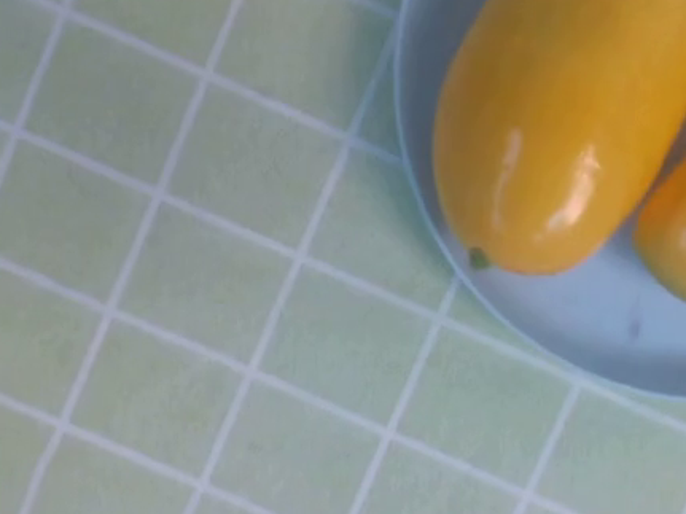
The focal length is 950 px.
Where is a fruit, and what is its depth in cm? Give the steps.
Position in the image: (575, 78)
Opposite edges: (459, 51), (667, 148)
Apparent size = √((667 − 459)² + (148 − 51)²) = 230 px
Physical size ≈ 6.4 cm
Distance from the camera = focal length × physical size / apparent size = 950 × 6.4 / 230 = 26.4 cm
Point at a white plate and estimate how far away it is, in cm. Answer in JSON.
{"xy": [604, 314], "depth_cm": 31.1}
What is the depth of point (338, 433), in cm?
31.2
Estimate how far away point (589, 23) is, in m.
0.26
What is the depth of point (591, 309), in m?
0.31
